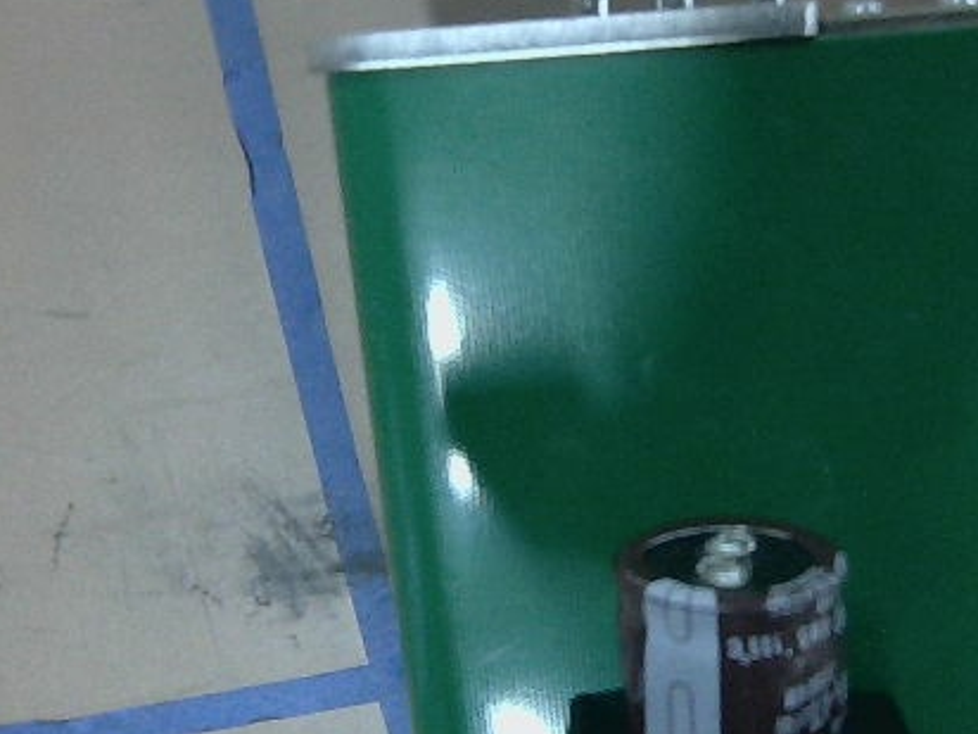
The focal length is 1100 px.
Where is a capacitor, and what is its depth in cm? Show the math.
Pixel: (729, 602)
Opposite edges: (630, 726), (843, 726)
Span in the image = 843 - 630 = 213 px
Real span ≈ 2.8 cm
Distance = focal length · real span / span in the image = 1100 · 2.8 / 213 = 14.5 cm
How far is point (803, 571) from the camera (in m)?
0.143
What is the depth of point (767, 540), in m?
0.154
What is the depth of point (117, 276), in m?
0.254
